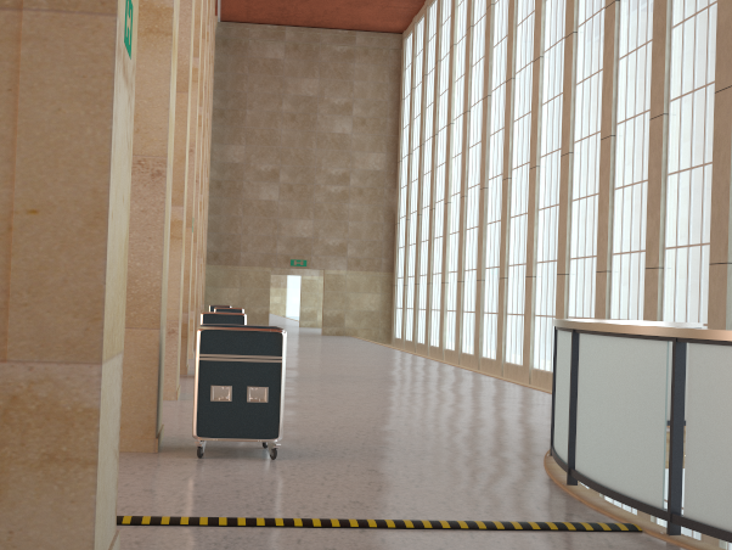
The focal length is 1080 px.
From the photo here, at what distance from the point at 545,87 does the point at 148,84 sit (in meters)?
23.2

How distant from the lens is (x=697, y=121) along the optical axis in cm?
2323

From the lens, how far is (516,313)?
36471mm

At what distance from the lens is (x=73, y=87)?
20.7ft

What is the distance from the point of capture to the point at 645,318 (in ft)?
82.7

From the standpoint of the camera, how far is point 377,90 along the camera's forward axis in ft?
201

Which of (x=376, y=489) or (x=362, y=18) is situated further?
(x=362, y=18)

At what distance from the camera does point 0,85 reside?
6289 mm

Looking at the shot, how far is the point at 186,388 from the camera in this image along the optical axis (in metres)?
21.9

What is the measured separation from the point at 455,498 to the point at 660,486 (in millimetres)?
2113

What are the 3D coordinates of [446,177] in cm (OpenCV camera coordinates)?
(358, -434, 4786)

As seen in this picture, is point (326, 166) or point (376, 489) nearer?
point (376, 489)

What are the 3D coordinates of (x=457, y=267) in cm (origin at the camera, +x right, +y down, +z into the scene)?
(382, -33, 4493)

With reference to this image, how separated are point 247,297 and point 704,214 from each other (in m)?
39.9

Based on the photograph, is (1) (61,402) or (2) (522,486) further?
(2) (522,486)

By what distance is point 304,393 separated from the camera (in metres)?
21.8

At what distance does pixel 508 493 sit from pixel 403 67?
51.8m

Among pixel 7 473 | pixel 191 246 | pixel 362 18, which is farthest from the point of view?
pixel 362 18

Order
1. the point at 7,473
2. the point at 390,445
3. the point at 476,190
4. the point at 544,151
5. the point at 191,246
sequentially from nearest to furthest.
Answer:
the point at 7,473 < the point at 390,445 < the point at 191,246 < the point at 544,151 < the point at 476,190

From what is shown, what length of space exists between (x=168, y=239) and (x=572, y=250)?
19066 mm

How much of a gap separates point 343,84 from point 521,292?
92.8ft

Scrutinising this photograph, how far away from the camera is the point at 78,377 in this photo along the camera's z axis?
20.6 feet

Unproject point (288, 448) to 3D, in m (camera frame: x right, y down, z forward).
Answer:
(-0.98, 2.20, 13.63)
